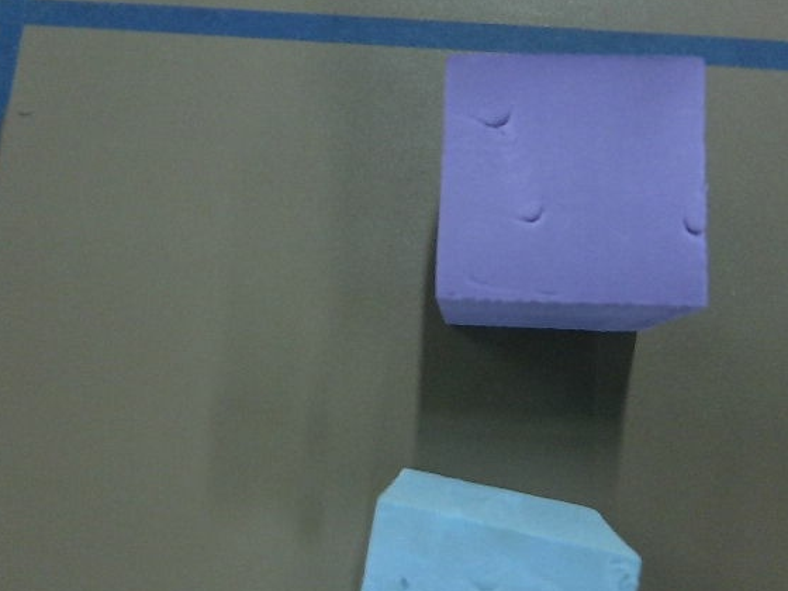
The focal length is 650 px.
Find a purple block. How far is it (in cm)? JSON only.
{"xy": [573, 200], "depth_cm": 15.0}
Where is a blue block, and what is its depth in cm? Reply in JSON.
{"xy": [472, 563], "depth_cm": 14.4}
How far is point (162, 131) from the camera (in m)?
0.225
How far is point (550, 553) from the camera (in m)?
0.143
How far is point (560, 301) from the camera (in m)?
0.149
